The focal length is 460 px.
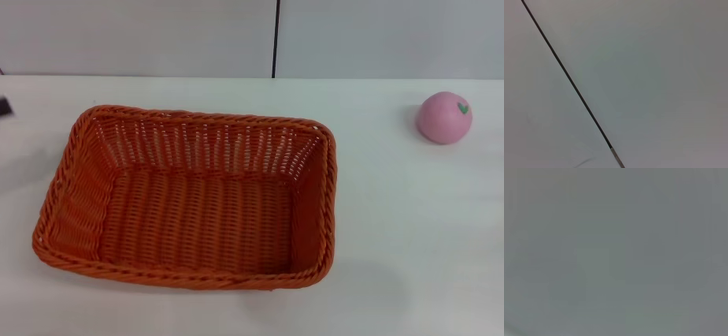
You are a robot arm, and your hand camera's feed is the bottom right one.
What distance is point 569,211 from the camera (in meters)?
0.350

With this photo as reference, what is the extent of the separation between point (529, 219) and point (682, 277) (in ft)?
0.497

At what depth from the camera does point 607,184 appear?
342 mm

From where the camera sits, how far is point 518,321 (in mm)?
411

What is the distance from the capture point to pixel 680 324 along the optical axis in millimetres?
468

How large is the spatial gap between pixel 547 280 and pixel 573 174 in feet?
0.330

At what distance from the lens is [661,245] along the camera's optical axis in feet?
1.283

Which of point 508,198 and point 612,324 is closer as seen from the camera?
point 508,198

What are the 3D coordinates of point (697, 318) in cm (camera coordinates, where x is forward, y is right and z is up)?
(46.7, 8.0, -6.7)

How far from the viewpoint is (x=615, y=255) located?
0.387m

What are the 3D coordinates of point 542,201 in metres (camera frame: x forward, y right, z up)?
(0.341, -0.054, 0.038)

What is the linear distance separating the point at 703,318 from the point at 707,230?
115 millimetres

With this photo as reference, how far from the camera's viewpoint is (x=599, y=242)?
0.375m

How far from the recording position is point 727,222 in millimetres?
392

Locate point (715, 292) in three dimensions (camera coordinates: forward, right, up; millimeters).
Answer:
(447, 93, -38)

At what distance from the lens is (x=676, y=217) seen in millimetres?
376

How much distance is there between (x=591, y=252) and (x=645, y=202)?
59 mm

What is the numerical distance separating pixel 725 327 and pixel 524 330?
20.9cm

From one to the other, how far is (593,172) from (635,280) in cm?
11.6
